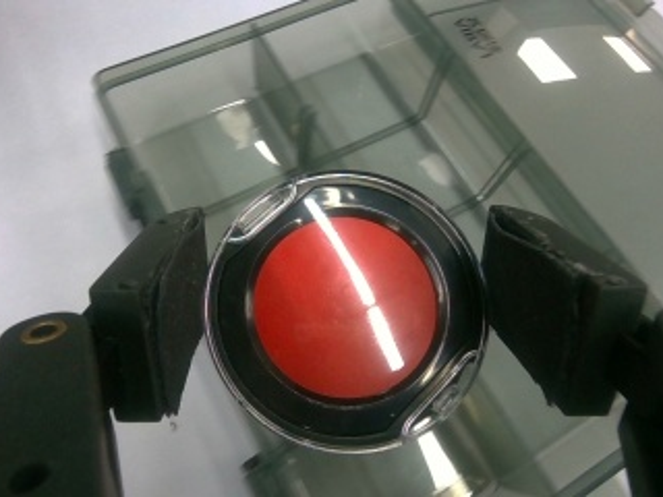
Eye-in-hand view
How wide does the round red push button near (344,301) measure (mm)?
35 mm
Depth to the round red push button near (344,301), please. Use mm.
87 mm
